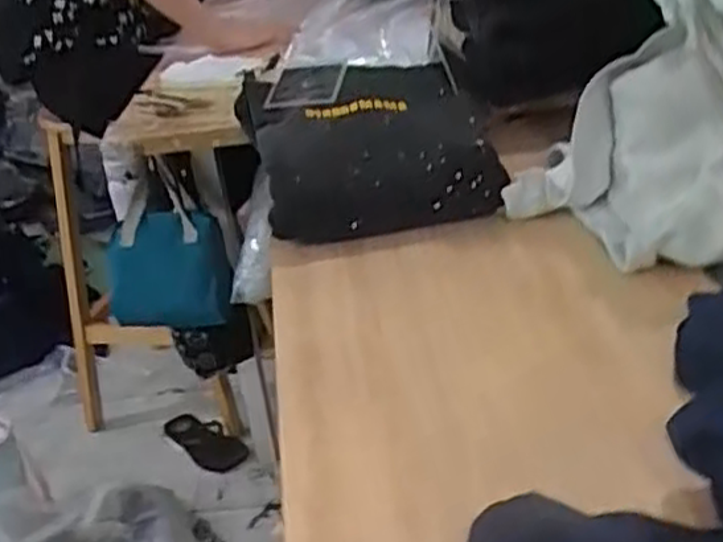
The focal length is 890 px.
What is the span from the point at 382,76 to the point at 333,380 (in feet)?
1.838

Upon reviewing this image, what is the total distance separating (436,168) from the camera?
90.3 centimetres

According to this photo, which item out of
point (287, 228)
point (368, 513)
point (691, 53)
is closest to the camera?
point (368, 513)

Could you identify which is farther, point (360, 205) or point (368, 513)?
point (360, 205)

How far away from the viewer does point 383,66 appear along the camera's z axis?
117.6 cm

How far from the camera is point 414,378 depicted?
73.1 cm

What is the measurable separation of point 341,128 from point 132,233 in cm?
56.0

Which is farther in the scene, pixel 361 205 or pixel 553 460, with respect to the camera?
pixel 361 205

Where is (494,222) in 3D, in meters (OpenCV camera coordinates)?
(0.137, -0.050, 0.914)

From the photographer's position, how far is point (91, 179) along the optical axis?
8.464ft

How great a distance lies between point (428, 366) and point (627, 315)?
0.183m

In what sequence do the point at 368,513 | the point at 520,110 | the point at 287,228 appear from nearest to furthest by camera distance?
the point at 368,513 < the point at 287,228 < the point at 520,110

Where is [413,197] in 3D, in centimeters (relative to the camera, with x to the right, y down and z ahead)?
(5.3, -7.6, 91.8)

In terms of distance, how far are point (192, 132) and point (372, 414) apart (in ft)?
2.108

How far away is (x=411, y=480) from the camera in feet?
2.280

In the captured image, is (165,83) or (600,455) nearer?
(600,455)

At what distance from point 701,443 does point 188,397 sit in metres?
1.598

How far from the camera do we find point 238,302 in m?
1.348

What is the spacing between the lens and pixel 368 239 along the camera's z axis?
929mm

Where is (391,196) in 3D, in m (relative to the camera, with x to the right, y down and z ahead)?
(0.031, -0.077, 0.916)

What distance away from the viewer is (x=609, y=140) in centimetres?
88.3

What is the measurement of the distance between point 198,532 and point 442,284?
3.354 feet

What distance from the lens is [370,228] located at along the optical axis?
93.7 centimetres
